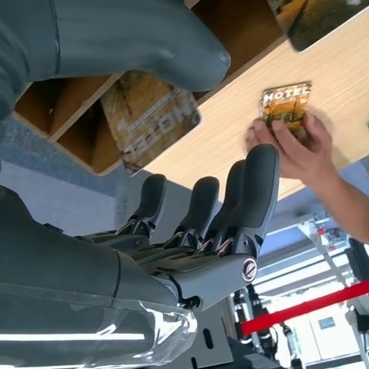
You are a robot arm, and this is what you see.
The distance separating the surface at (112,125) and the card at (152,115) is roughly 3.2 cm.
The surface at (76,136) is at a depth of 20.8 cm.
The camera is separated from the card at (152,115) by 16.7 cm.
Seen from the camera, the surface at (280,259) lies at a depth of 305.7 cm.
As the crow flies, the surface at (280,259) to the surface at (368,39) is 297.0 cm.
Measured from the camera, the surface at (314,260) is 314.0 cm away.
